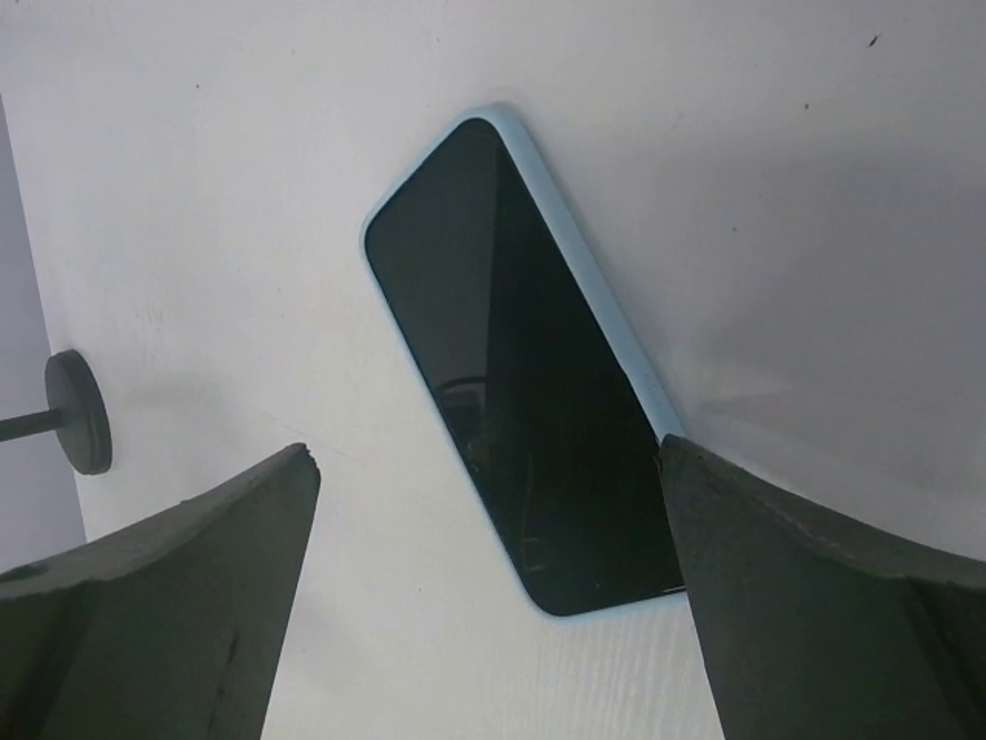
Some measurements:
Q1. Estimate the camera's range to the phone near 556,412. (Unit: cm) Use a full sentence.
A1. The estimated depth of the phone near 556,412 from the camera is 17.4 centimeters.

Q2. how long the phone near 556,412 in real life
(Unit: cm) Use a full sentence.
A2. The length of the phone near 556,412 is about 14.6 centimeters.

